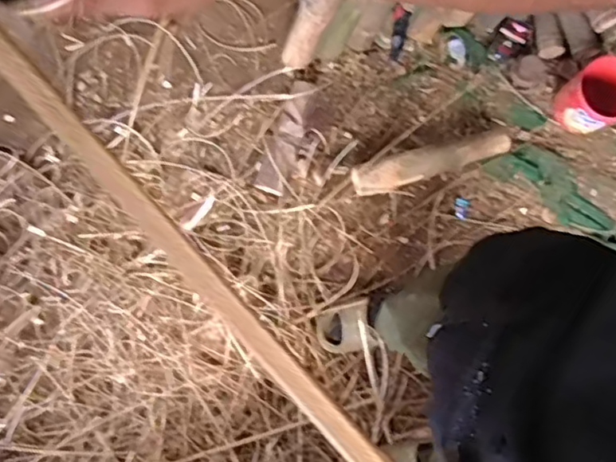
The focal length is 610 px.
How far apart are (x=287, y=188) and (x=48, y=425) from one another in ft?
2.472

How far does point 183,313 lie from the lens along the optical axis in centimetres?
133.9

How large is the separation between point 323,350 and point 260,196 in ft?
1.264

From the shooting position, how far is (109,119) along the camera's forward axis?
1.498 m

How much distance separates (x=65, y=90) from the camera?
4.899 feet

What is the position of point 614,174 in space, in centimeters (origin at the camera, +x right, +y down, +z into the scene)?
(73.0, -13.6, 146.9)

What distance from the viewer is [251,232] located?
1.410m

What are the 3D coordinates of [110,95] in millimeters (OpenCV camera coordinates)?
(-491, -338, 1508)

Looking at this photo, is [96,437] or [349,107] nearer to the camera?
[96,437]

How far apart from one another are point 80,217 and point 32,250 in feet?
0.439

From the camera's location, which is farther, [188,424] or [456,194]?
[456,194]

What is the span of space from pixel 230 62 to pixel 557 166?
0.827 meters

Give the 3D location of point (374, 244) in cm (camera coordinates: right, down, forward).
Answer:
(15.6, 3.2, 143.0)

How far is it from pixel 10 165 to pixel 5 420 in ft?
1.956

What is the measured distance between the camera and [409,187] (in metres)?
1.437

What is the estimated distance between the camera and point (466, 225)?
4.745ft

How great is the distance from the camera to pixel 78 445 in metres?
1.318

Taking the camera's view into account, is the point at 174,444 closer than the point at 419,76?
Yes

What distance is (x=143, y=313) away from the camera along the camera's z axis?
1356mm

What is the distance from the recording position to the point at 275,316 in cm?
137.0

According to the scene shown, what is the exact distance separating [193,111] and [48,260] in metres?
0.492
